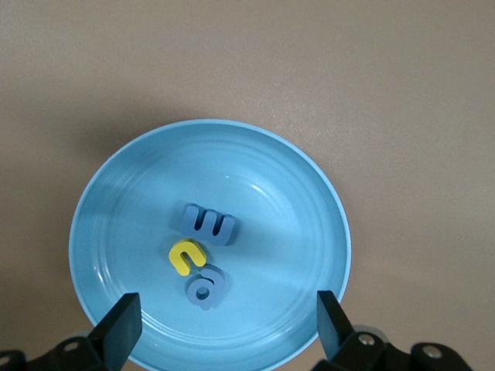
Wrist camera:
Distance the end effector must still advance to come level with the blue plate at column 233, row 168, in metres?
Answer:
Around 0.059 m.
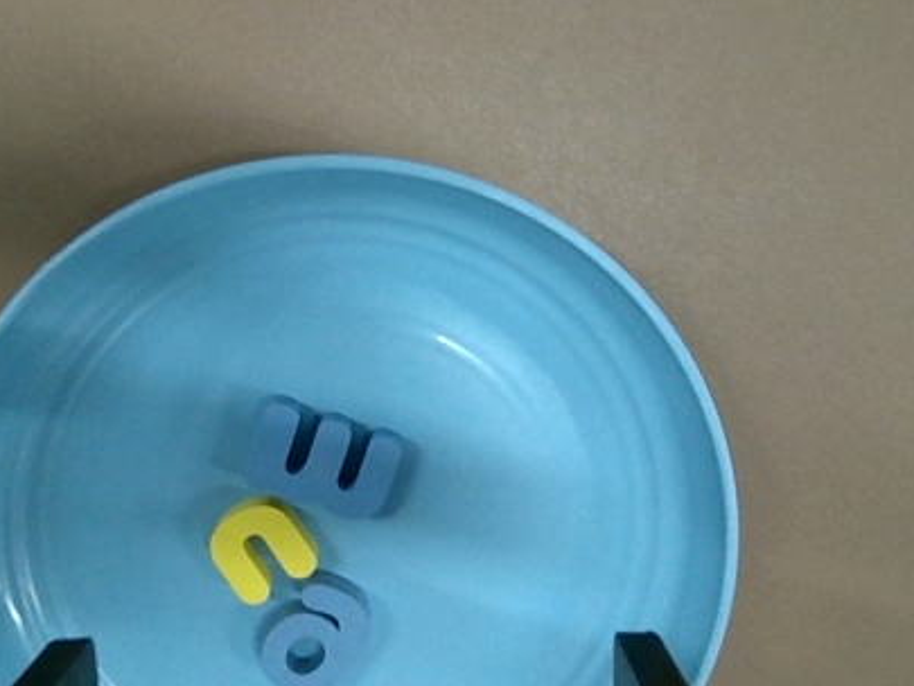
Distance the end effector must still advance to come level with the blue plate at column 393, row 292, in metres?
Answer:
Around 0.061 m.
